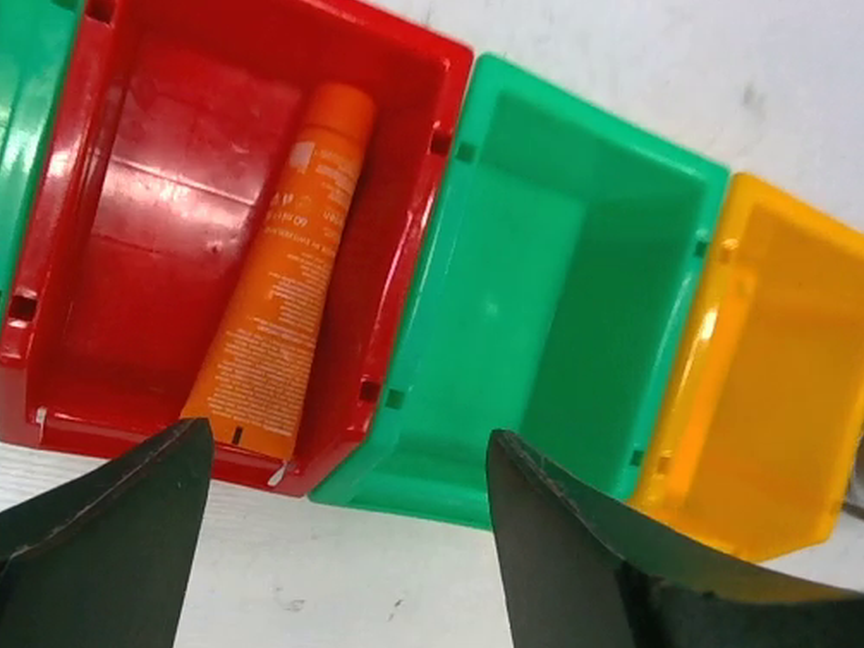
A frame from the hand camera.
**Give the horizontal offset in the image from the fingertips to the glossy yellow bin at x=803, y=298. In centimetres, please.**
22.8 centimetres right

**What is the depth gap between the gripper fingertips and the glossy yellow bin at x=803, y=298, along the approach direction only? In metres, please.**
about 0.168 metres

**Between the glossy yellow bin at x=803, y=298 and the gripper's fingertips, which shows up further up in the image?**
the glossy yellow bin at x=803, y=298

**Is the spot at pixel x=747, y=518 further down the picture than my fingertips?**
yes

